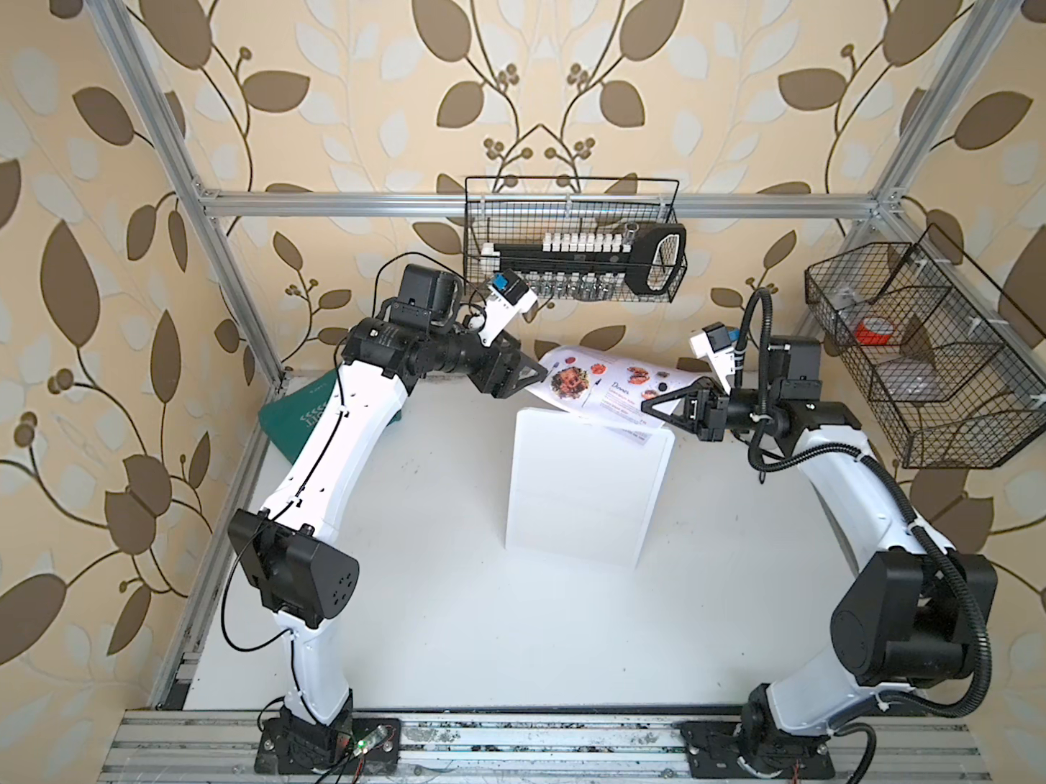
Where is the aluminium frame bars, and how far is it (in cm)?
(885, 204), 90.5 cm
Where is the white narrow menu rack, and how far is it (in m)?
(569, 471), 0.793 m
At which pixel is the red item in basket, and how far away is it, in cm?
(870, 330), 82.2 cm
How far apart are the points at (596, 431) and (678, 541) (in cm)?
35.2
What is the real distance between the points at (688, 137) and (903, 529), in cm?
68.6
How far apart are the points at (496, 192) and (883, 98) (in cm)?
61.5
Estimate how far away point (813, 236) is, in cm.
99.8
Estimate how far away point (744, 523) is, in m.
0.990
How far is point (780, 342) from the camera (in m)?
0.669
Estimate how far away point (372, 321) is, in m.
0.571
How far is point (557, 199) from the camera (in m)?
0.915
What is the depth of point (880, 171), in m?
0.899
